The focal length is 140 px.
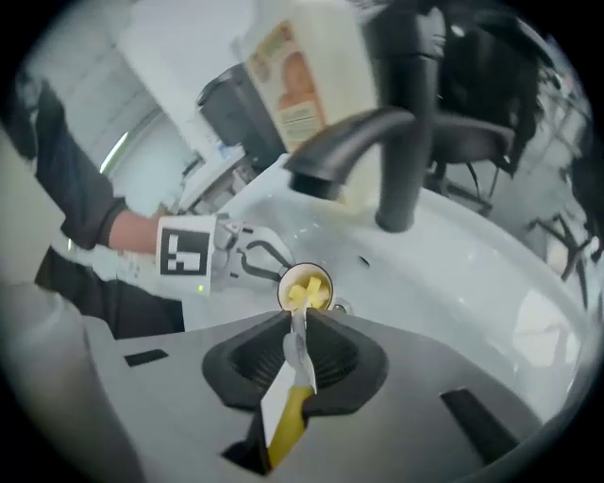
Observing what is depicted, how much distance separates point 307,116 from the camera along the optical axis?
103 mm

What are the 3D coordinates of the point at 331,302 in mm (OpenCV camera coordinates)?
(41, 83, 171)

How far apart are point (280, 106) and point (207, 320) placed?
32.7 cm

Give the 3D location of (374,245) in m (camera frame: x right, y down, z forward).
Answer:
(0.087, 0.009, 0.155)

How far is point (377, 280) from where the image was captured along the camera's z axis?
175 millimetres

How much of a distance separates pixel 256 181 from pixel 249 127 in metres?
1.06

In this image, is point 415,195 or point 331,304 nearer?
point 415,195

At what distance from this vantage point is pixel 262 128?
40.78 inches

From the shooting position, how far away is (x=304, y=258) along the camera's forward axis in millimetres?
305

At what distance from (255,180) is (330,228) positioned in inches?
11.24

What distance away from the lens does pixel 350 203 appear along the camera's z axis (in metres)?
0.17

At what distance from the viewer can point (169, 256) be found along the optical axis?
122 millimetres

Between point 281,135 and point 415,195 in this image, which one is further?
point 281,135

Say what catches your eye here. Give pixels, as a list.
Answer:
- cup (307, 286)

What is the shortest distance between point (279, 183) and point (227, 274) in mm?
227

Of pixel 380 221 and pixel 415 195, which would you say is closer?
pixel 415 195

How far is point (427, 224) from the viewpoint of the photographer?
131 mm

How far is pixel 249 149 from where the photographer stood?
1.17 m
